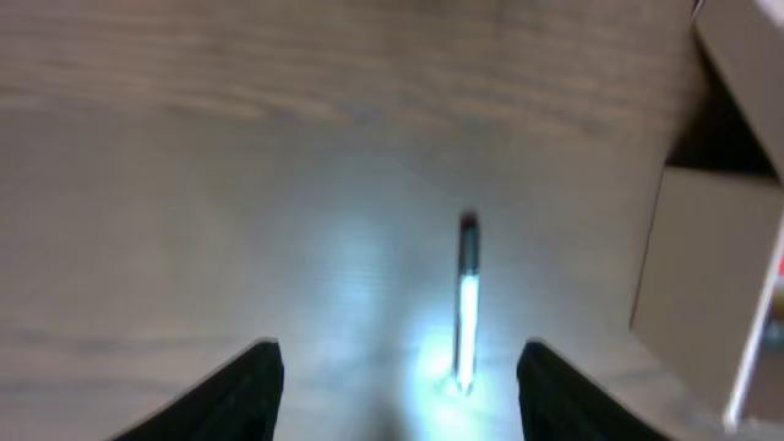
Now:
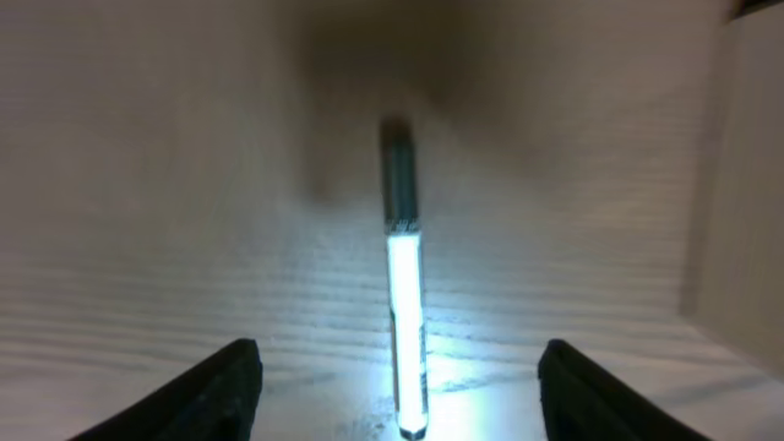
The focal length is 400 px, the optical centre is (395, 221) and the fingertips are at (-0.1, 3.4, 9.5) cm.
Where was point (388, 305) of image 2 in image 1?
[456, 312]
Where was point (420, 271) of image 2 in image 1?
[478, 296]
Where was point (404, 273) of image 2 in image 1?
[469, 297]
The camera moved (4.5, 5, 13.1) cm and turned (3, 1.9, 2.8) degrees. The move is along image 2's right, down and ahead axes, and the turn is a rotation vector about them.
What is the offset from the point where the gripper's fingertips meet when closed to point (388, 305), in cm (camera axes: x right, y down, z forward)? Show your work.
Match in image 1: (456, 312)
Lens distortion: small
With the camera's turn undone = (456, 312) rotated by (-3, -1.9, -2.8) degrees = (448, 331)
Disparity in x = 448 − 388 = 60 px
Pixels from centre = 448 − 395 = 53 px
Depth = (focal length × move right − pixels from centre × move ahead) ÷ disparity = (400 × 4.5 − 53 × 13.1) ÷ 60 = (1800 − 694.3) ÷ 60 = 1105.7 ÷ 60 = 18.4 cm
Right of the camera = (x − centre x) × depth ÷ focal length = (388 − 395) × 18.4 ÷ 400 = -0.3 cm
Down from the camera = (y − centre y) × depth ÷ focal length = (305 − 221) × 18.4 ÷ 400 = 3.9 cm
Offset = (right, down, depth) − fingertips = (-0.3, 3.9, 18.4) − (-0.1, 3.4, 9.5) = (-0.2, 0.5, 8.9) cm
If I closed now, would that point be between the fingertips? no
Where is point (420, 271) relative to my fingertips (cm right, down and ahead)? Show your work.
Match in image 1: (478, 296)
Lens distortion: small
With the camera's turn undone = (478, 296) rotated by (-3, -1.9, -2.8) degrees = (469, 313)
Disparity in x = 469 − 420 = 49 px
Pixels from centre = 469 − 395 = 74 px
Depth = (focal length × move right − pixels from centre × move ahead) ÷ disparity = (400 × 4.5 − 74 × 13.1) ÷ 49 = (1800 − 969.4) ÷ 49 = 830.6 ÷ 49 = 17.0 cm
Right of the camera = (x − centre x) × depth ÷ focal length = (420 − 395) × 17.0 ÷ 400 = 1.1 cm
Down from the camera = (y − centre y) × depth ÷ focal length = (271 − 221) × 17.0 ÷ 400 = 2.1 cm
Offset = (right, down, depth) − fingertips = (1.1, 2.1, 17.0) − (-0.1, 3.4, 9.5) = (1.2, -1.3, 7.5) cm
If I closed now, would that point be between the fingertips? no
